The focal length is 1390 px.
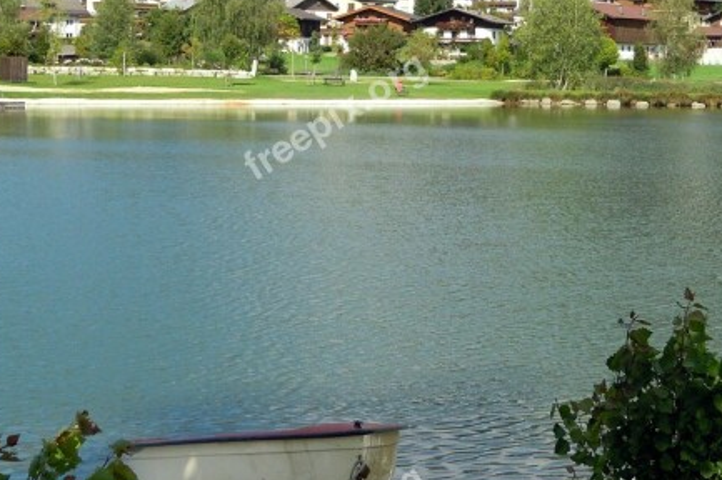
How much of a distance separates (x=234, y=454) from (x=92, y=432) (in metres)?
2.94

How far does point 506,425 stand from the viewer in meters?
15.7

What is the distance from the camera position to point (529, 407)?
16568 millimetres

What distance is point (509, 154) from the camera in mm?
55466

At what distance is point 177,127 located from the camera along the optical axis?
69.3 metres

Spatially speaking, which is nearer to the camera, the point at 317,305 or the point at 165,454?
the point at 165,454

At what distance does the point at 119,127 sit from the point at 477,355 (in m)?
51.3

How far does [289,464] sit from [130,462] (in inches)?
66.9

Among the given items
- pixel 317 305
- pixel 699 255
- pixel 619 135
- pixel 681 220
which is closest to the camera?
pixel 317 305

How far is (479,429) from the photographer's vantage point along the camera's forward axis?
15501 millimetres

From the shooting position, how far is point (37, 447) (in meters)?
14.9

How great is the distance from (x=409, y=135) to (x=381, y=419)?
164 feet

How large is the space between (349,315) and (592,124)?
56.2 meters

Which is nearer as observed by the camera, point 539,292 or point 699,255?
point 539,292

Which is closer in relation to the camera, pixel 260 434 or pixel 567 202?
pixel 260 434

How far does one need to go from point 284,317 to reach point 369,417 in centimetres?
653

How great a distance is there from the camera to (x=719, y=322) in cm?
2183

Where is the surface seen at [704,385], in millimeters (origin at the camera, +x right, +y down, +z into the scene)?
(2432, 1031, 9906)

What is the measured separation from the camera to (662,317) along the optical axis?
2238 cm

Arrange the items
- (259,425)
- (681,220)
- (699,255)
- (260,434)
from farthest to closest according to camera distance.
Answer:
(681,220)
(699,255)
(259,425)
(260,434)

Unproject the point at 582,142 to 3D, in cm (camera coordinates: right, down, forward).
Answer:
(991, -436, 6204)

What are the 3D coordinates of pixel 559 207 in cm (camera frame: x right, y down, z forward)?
(543, -89, 3807)

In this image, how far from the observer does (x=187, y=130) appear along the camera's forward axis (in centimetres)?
6691
